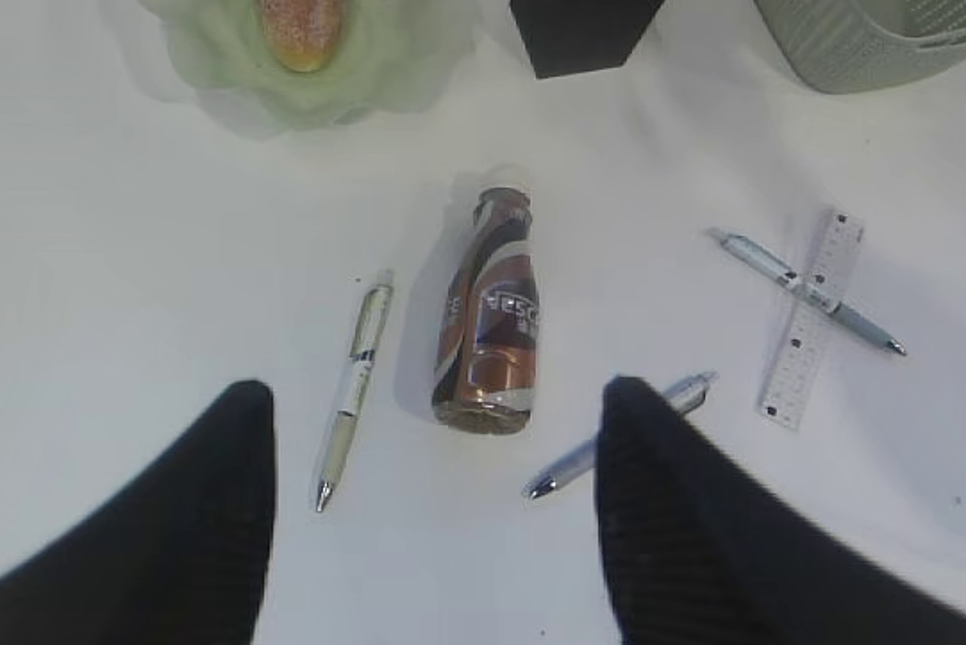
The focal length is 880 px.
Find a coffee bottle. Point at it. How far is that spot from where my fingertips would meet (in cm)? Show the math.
Where the fingertips would meet: pixel (436, 441), depth ~ 12.0 cm
Coffee bottle: pixel (495, 320), depth ~ 49.4 cm
Ahead = object depth - fingertip depth = 49.4 - 12.0 = 37.4 cm
Right of the fingertips ~ 4.0 cm
Down from the fingertips ~ 3.1 cm
Total distance = sqrt(ahead**2 + right**2 + down**2) = sqrt(37.4**2 + 4.0**2 + 3.1**2) = 37.7 cm
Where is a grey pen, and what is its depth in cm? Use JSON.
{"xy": [570, 467], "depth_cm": 51.7}
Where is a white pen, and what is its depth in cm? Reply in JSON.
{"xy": [352, 386], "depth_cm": 51.4}
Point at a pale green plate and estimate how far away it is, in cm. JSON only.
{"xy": [208, 9], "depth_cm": 60.7}
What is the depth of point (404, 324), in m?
0.545
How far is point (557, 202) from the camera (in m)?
0.600
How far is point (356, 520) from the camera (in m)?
0.491
